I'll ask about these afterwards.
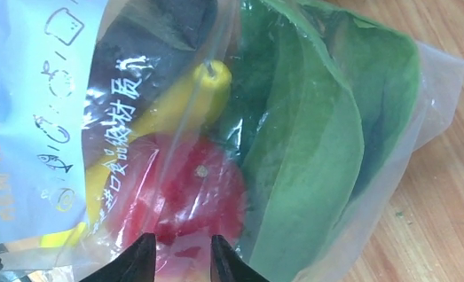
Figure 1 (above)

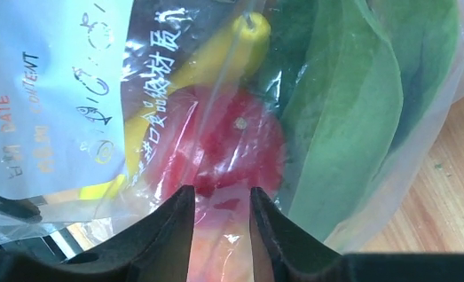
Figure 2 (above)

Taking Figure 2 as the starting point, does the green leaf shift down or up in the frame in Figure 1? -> down
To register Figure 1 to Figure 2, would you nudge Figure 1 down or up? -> up
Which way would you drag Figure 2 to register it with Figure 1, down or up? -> down
